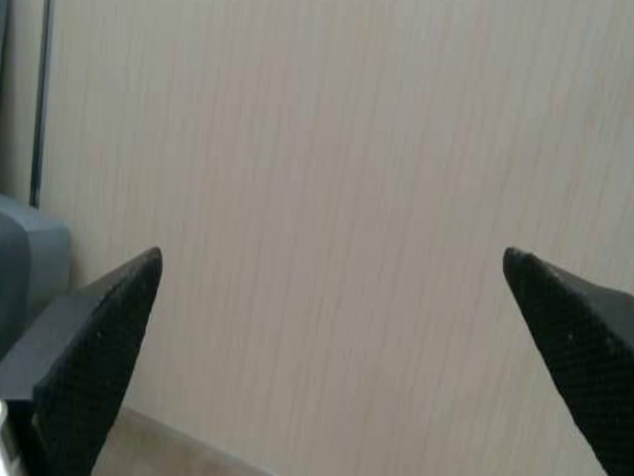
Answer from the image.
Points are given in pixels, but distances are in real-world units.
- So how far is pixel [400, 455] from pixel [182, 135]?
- 0.600 m
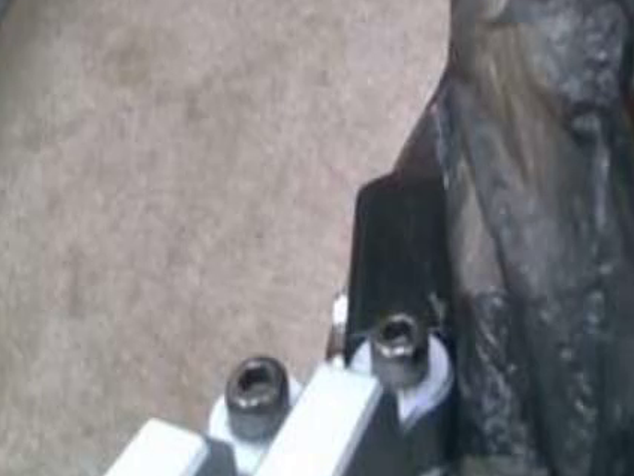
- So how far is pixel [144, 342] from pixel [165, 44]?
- 0.252 m
